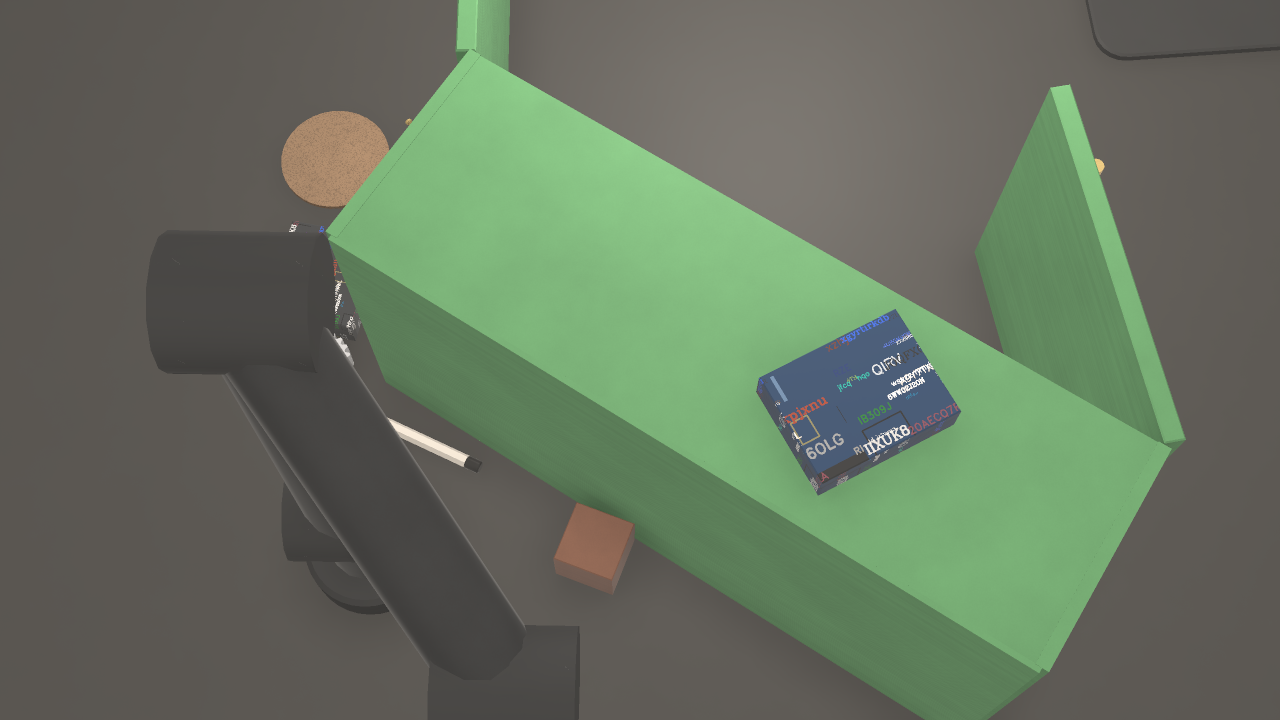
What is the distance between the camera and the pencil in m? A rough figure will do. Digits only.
1.3

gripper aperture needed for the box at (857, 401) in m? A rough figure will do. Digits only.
0.1

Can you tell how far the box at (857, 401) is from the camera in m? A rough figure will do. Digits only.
1.0

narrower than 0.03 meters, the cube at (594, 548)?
no

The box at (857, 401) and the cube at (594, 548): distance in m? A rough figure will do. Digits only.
0.3

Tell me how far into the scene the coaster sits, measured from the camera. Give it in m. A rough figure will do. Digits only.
1.4

